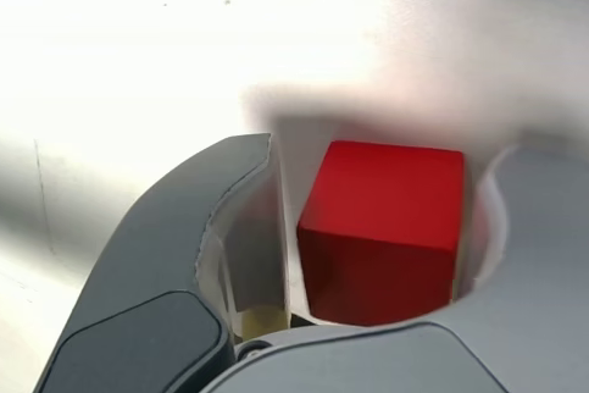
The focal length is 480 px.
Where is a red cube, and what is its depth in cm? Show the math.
Location: (381, 217)
Edge pixels: (297, 228), (458, 242)
Size in the image = sqrt((458 - 297)^2 + (242 - 228)^2) = 162 px
Real size: about 3.8 cm
Depth = focal length * real size / size in the image = 480 * 3.8 / 162 = 11.3 cm
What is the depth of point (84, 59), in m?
0.162
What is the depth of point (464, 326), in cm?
6.1
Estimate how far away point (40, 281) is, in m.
0.292
